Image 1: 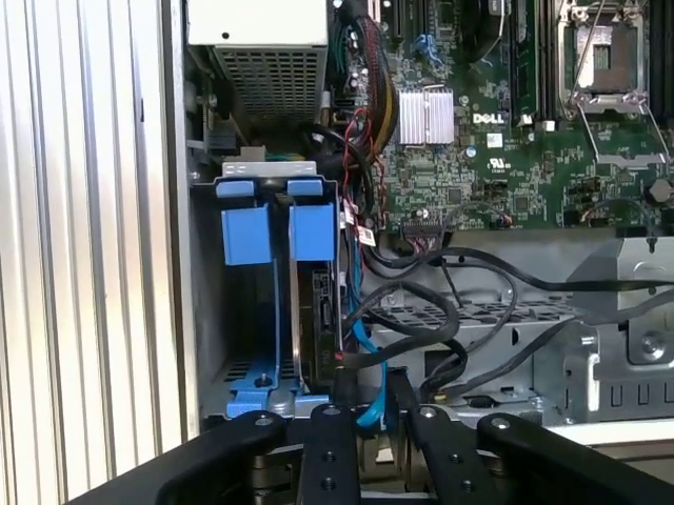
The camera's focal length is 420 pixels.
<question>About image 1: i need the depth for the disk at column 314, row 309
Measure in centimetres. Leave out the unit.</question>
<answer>20.5</answer>
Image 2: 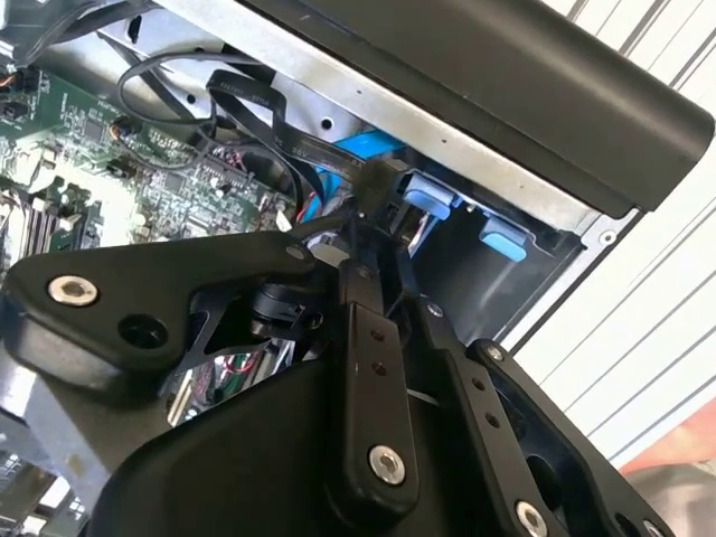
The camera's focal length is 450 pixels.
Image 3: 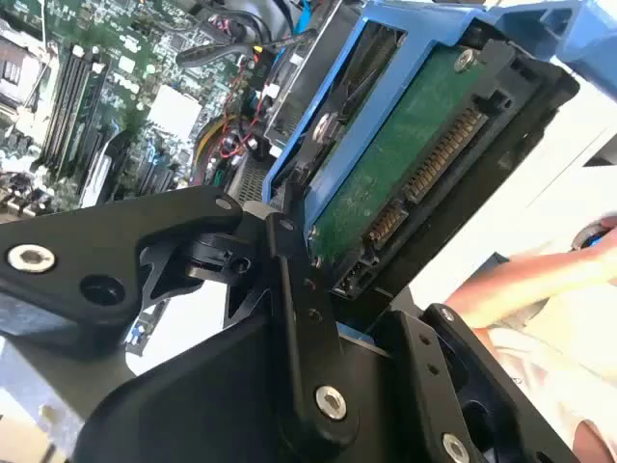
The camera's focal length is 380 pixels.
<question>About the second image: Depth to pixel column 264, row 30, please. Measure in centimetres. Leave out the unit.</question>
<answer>12.0</answer>
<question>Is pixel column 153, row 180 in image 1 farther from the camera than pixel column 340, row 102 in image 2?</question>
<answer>yes</answer>
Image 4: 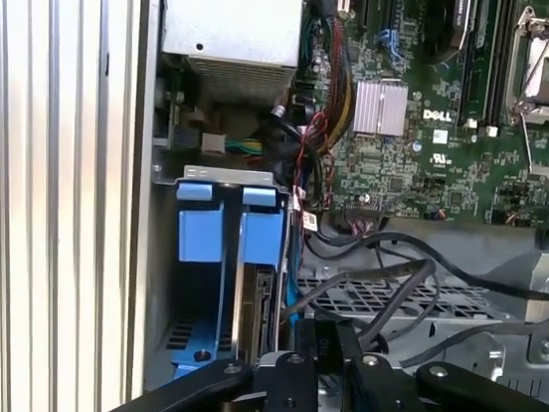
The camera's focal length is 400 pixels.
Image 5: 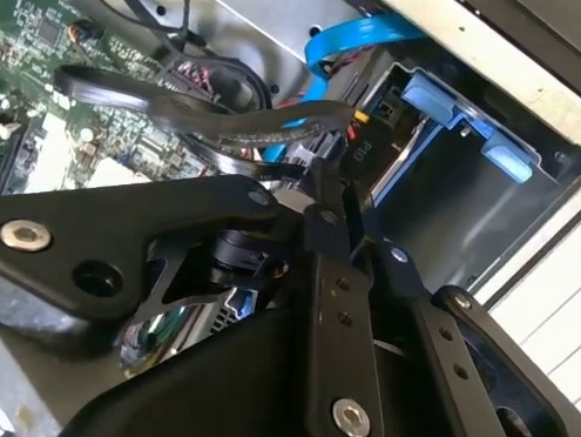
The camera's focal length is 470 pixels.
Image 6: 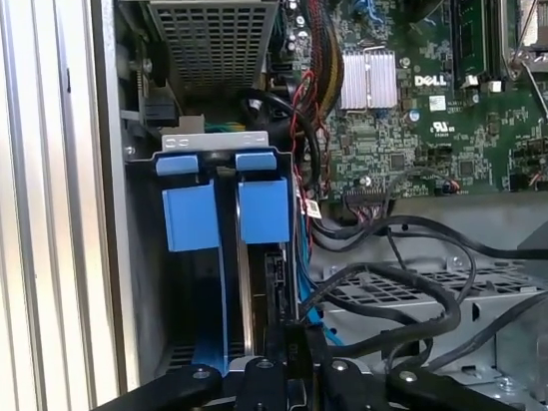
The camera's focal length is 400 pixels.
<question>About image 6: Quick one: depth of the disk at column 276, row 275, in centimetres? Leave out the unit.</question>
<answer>17.2</answer>
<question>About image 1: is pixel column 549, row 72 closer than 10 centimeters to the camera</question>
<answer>no</answer>
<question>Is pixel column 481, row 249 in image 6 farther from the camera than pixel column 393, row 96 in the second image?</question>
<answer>yes</answer>
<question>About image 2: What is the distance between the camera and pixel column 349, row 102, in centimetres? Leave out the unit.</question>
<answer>12.7</answer>
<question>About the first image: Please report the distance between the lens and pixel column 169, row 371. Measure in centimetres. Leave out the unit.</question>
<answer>34.1</answer>
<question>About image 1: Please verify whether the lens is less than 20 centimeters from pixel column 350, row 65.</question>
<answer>no</answer>
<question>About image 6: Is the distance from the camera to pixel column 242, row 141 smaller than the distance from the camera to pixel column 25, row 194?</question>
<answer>yes</answer>
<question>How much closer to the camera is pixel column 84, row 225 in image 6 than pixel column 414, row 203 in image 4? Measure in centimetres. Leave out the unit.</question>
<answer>4.7</answer>
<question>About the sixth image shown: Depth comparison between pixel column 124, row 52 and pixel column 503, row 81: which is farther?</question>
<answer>pixel column 503, row 81</answer>
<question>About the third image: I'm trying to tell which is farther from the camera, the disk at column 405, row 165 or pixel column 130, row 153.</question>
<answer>pixel column 130, row 153</answer>
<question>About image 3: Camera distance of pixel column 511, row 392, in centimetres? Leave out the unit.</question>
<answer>9.6</answer>
